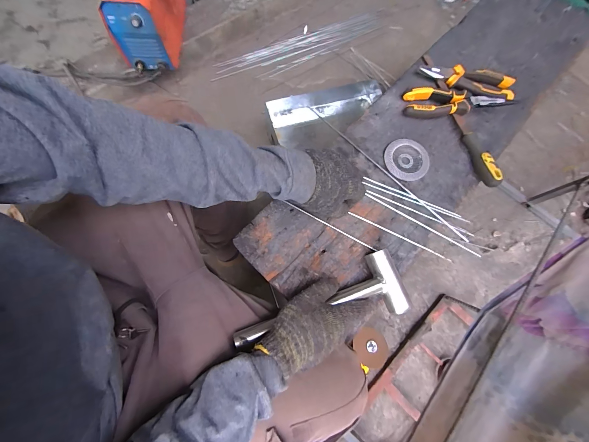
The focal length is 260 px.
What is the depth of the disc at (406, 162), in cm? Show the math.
Edges: (383, 160), (429, 160)
Real size ≈ 8.5 cm
Size in the image = 429 − 383 = 46 px
Distance = focal length × real size ÷ size in the image = 260 × 8.5 ÷ 46 = 48.0 cm
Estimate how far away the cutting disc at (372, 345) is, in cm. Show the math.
Edges: (370, 327), (370, 369)
Real size ≈ 11.3 cm
Size in the image = 369 − 327 = 42 px
Distance = focal length × real size ÷ size in the image = 260 × 11.3 ÷ 42 = 70.0 cm
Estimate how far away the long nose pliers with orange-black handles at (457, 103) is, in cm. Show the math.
Edges: (402, 99), (513, 100)
Real size ≈ 21.2 cm
Size in the image = √((513 − 402)² + (100 − 99)²) = 111 px
Distance = focal length × real size ÷ size in the image = 260 × 21.2 ÷ 111 = 49.7 cm
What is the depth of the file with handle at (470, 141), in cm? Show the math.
Edges: (422, 59), (499, 185)
Real size ≈ 28.4 cm
Size in the image = √((499 − 422)² + (185 − 59)²) = 148 px
Distance = focal length × real size ÷ size in the image = 260 × 28.4 ÷ 148 = 49.9 cm
